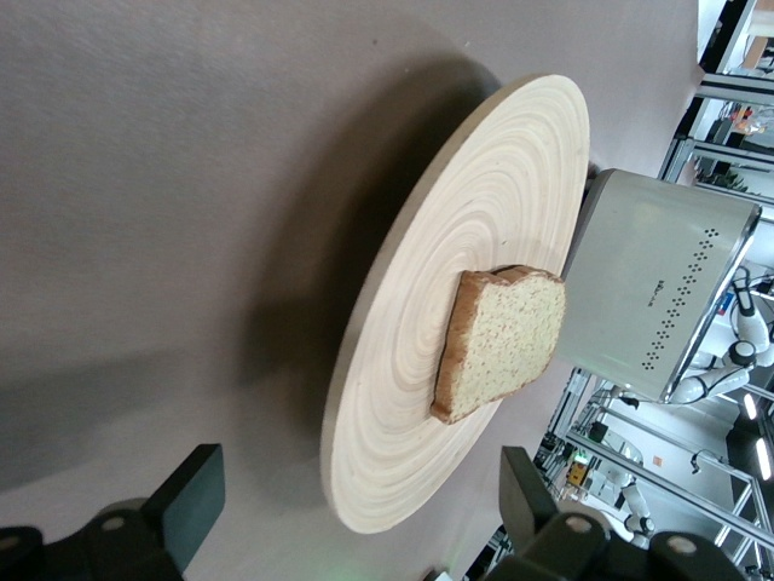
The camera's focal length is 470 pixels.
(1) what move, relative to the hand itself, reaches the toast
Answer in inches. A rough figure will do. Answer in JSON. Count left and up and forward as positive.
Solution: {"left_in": -4, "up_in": 1, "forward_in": 8}
